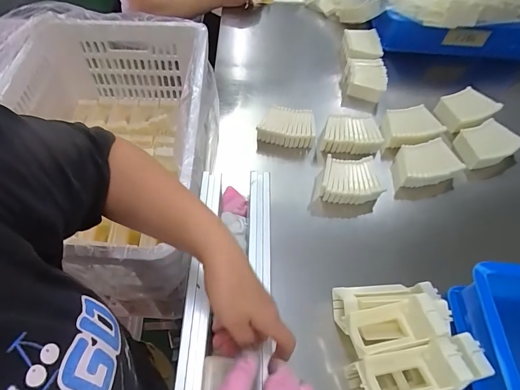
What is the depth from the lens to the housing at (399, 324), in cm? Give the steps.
Opposite edges: (334, 321), (450, 313)
Real size parallel to the image plane ≈ 15.4 cm
Apparent size = √((450 - 334)² + (321 - 313)²) = 116 px
Focal length ≈ 340 px
Depth = focal length · real size / apparent size = 340 · 15.4 / 116 = 45.1 cm
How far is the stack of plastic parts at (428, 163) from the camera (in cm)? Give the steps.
Opposite edges: (392, 180), (465, 164)
Real size parallel to the image plane ≈ 14.4 cm
Apparent size = √((465 - 392)² + (180 - 164)²) = 75 px
Depth = focal length · real size / apparent size = 340 · 14.4 / 75 = 65.3 cm
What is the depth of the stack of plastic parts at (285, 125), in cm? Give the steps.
Opposite edges: (256, 128), (315, 128)
Real size parallel to the image plane ≈ 12.4 cm
Apparent size = 315 - 256 = 59 px
Depth = focal length · real size / apparent size = 340 · 12.4 / 59 = 71.5 cm
